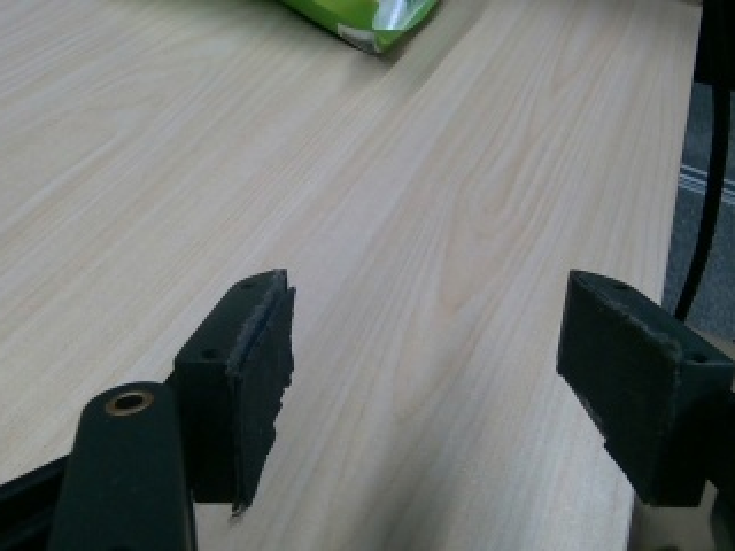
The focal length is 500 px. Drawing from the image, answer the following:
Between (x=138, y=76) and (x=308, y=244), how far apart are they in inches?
5.35

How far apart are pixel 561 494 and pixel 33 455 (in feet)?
0.478

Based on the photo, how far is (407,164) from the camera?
8.46 inches

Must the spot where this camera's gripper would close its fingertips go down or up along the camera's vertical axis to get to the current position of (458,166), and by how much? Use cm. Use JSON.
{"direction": "up", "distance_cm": 5.5}

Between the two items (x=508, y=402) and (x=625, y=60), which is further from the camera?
(x=625, y=60)

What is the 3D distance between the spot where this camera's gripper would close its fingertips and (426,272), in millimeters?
69

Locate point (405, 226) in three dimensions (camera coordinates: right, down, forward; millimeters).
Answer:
(15, -19, 194)

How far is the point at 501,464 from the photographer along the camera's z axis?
0.141m

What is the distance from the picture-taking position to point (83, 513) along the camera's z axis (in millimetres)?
51

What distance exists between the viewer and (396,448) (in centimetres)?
14.2

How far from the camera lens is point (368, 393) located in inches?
5.99

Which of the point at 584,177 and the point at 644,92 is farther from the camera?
the point at 644,92

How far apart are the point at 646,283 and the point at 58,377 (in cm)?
20.1

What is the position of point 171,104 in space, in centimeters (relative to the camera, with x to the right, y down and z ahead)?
(-9.0, -7.9, 23.2)

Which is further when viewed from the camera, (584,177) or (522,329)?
(584,177)

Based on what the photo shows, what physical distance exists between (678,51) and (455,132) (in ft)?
0.545

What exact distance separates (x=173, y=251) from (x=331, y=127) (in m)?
0.092

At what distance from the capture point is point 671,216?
0.204 meters

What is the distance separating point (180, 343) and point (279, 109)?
0.125 m

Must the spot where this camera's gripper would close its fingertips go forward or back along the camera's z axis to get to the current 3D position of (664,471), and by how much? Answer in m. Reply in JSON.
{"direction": "back", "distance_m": 0.042}

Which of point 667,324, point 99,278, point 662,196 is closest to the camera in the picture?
point 667,324

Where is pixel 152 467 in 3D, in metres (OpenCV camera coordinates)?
(-0.024, 0.022, 0.057)

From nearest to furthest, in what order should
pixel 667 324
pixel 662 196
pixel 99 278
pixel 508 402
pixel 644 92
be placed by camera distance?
pixel 667 324 < pixel 508 402 < pixel 99 278 < pixel 662 196 < pixel 644 92

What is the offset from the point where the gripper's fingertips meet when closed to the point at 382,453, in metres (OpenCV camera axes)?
(-0.009, 0.043, 0.029)

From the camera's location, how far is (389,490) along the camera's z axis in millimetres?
136

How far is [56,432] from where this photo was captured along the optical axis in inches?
5.58

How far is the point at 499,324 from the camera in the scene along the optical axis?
16.9 centimetres
